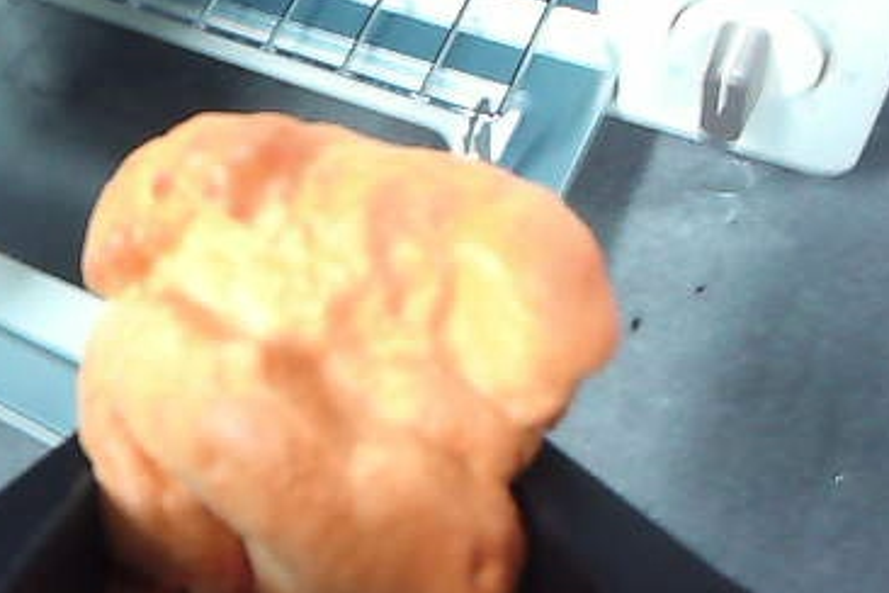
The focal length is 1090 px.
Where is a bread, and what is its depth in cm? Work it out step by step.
Pixel: (329, 307)
Endpoints: (80, 438), (539, 447)
Span in pixels = √((539 - 80)² + (447 - 438)²) = 459 px
Physical span ≈ 4.0 cm
Distance = focal length · physical span / span in pixels = 1090 · 4.0 / 459 = 9.5 cm
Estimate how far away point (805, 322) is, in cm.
31.3
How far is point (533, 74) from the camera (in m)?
0.330
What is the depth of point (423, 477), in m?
0.088
